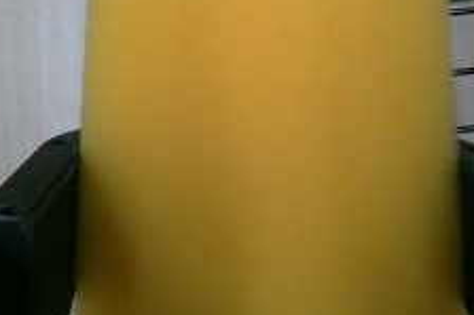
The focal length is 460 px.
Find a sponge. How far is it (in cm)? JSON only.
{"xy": [271, 132], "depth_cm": 7.9}
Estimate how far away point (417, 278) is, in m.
0.077
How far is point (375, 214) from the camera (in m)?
0.077
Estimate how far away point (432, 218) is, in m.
0.079
